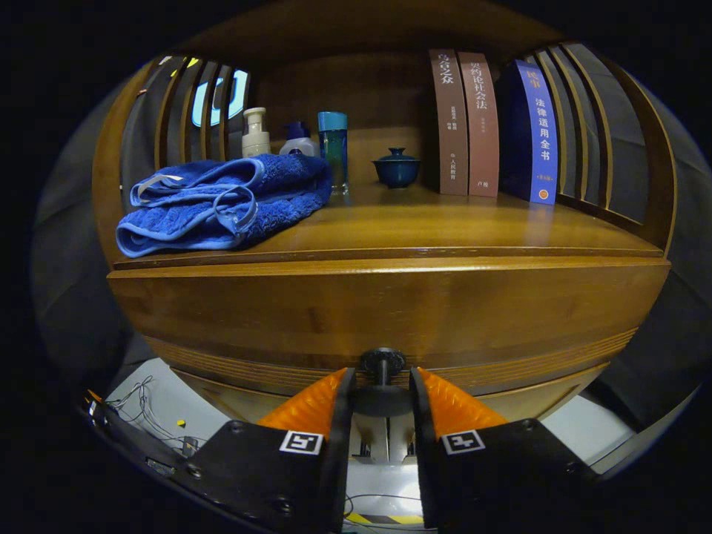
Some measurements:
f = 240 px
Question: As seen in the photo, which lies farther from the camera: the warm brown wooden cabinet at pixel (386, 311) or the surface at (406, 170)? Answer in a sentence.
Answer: That would be the surface at (406, 170).

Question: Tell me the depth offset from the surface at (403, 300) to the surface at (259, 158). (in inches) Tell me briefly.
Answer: Something like 1.3 inches.

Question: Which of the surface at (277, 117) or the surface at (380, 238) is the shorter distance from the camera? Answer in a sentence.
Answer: The closer one is the surface at (380, 238).

